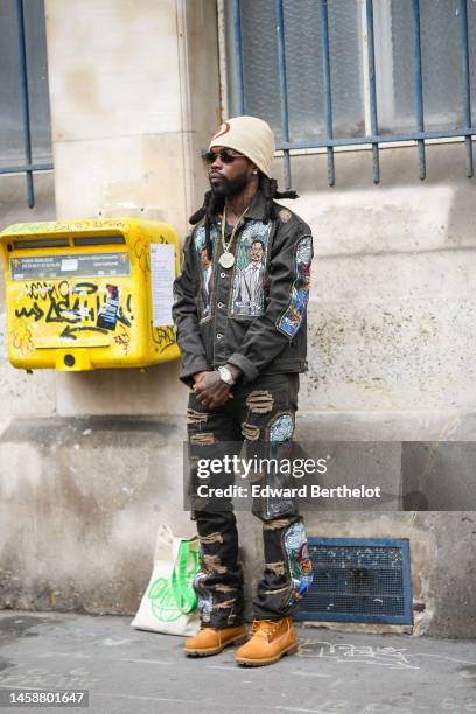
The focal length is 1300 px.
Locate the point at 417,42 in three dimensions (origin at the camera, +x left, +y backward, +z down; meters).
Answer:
(-0.80, -5.79, -1.40)

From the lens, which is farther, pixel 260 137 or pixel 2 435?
pixel 2 435

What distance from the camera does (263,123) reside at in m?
5.50

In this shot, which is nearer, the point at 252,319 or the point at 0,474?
the point at 252,319

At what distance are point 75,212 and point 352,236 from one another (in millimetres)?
1365

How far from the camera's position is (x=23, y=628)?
6070 millimetres

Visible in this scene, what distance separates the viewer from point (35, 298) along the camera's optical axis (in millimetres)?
5941

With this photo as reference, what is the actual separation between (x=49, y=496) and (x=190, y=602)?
0.96 meters

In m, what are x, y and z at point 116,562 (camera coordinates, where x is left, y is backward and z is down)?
(0.59, -6.23, 0.99)

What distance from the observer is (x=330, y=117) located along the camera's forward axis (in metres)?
5.97

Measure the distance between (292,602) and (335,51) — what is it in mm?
2575

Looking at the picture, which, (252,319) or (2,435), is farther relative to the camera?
(2,435)

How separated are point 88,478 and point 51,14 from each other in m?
2.24

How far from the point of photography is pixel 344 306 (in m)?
5.94

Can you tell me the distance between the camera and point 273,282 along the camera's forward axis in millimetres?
5324

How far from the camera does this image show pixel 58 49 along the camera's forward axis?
20.5 ft

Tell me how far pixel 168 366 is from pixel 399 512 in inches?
51.5

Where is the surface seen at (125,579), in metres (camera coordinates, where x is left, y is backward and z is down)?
(0.54, -6.22, 1.07)

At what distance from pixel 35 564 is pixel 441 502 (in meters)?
2.04

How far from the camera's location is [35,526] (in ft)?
20.9

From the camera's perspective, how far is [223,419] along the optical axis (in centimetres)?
550
